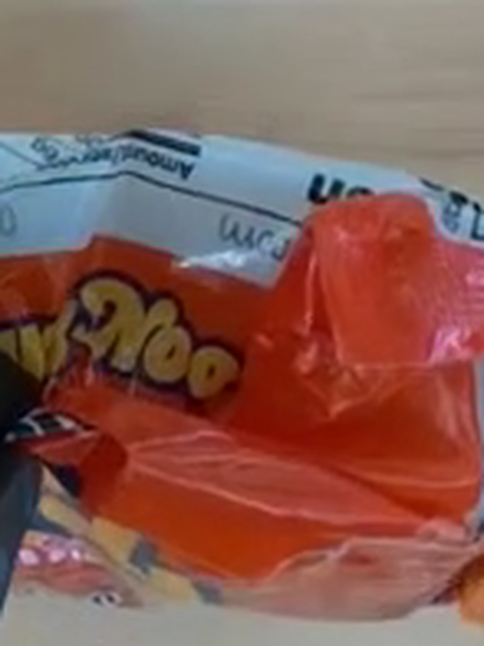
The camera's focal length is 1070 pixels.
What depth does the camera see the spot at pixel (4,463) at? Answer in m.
0.093 metres or so.

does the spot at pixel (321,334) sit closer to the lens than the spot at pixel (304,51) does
yes

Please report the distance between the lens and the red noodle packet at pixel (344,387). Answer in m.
Maybe 0.107 metres.

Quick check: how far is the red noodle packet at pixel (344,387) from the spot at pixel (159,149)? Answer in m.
approx 0.031 metres

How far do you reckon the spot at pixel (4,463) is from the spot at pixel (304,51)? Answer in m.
Straight line: 0.117 metres.

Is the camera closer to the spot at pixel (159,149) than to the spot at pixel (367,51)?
yes

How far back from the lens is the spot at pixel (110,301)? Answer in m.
Roughly 0.107 metres from the viewpoint.

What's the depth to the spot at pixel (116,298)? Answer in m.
The camera is 0.107 metres from the spot at pixel (116,298).

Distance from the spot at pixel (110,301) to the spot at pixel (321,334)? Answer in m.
Close to 0.021 metres.

